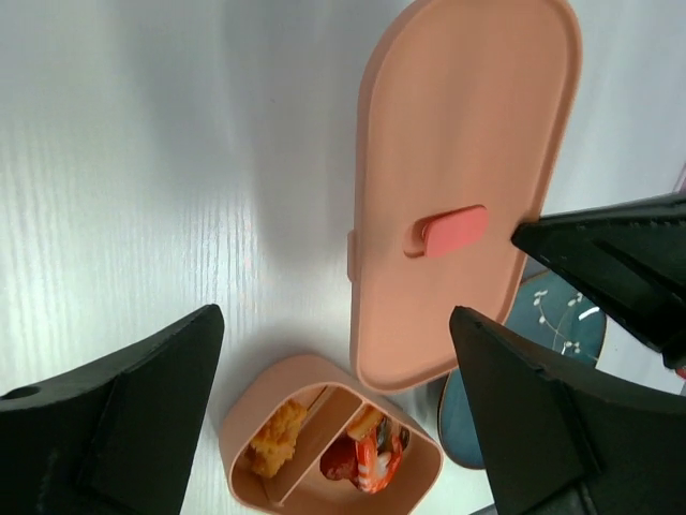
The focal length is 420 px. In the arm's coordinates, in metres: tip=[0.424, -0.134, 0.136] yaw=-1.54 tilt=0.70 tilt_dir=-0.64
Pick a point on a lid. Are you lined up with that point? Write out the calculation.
Lid: pixel (467, 88)
Where the gripper would land if it went straight down: (247, 233)
Offset right in the picture ~ 0.054 m
Offset up in the picture ~ 0.077 m
Picture right, in the arm's axes = (cos(yaw), sin(yaw)) = (cos(-1.54), sin(-1.54)) = (0.031, -1.000)
Picture up, in the arm's axes = (-sin(yaw), cos(yaw)) = (1.000, 0.031)
Move = offset right * picture right + offset up * picture up = 0.054 * (0.031, -1.000) + 0.077 * (1.000, 0.031) = (0.079, -0.052) m
New position = tip + move = (0.424, -0.134) + (0.079, -0.052) = (0.503, -0.186) m
Distance to move = sqrt(0.079**2 + (-0.052)**2) = 0.095 m
Lined up (within 0.02 m)? 0.095 >= 0.02, so no
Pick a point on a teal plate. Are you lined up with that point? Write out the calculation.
Teal plate: pixel (551, 313)
Where the gripper would land if it went straight down: (247, 233)
Offset right in the picture ~ 0.287 m
Offset up in the picture ~ -0.112 m
Picture right, in the arm's axes = (cos(yaw), sin(yaw)) = (cos(-1.54), sin(-1.54)) = (0.031, -1.000)
Picture up, in the arm's axes = (-sin(yaw), cos(yaw)) = (1.000, 0.031)
Move = offset right * picture right + offset up * picture up = 0.287 * (0.031, -1.000) + (-0.112) * (1.000, 0.031) = (-0.103, -0.290) m
New position = tip + move = (0.424, -0.134) + (-0.103, -0.290) = (0.321, -0.424) m
Distance to move = sqrt((-0.103)**2 + (-0.290)**2) = 0.308 m
Lined up (within 0.02 m)? 0.308 >= 0.02, so no
